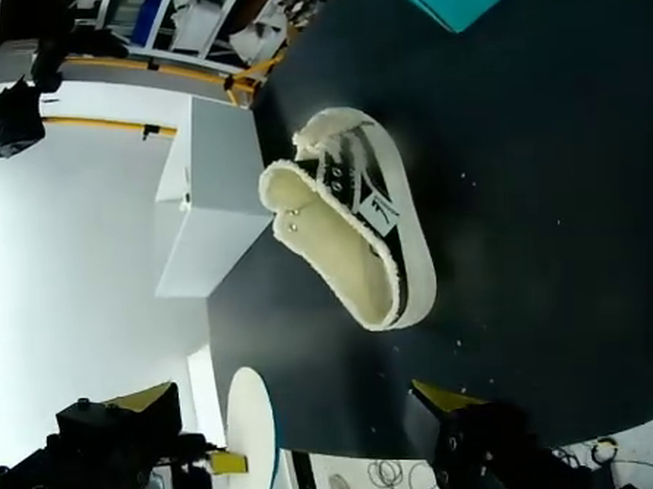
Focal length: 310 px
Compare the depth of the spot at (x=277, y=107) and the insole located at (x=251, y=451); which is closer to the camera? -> the insole located at (x=251, y=451)
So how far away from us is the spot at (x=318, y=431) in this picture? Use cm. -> about 36.9 cm
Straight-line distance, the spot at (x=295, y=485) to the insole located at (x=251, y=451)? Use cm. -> about 158.8 cm
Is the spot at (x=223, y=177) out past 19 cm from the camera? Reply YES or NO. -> YES
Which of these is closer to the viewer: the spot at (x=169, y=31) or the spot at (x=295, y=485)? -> the spot at (x=295, y=485)
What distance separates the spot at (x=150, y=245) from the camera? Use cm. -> about 150.5 cm
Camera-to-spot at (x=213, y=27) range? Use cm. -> about 167.8 cm
